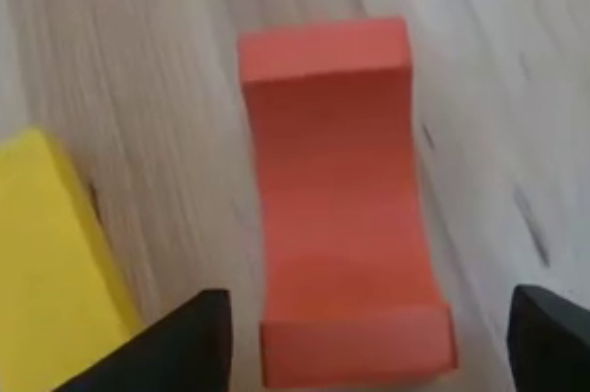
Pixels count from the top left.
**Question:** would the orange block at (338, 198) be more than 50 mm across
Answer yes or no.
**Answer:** no

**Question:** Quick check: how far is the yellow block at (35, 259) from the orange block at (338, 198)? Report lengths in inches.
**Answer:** My estimate is 2.2 in.

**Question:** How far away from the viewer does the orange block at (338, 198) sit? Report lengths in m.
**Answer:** Around 0.132 m.

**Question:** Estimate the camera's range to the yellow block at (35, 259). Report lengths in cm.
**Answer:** 12.5 cm from the camera.

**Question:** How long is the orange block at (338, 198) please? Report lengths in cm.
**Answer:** 6.3 cm or so.

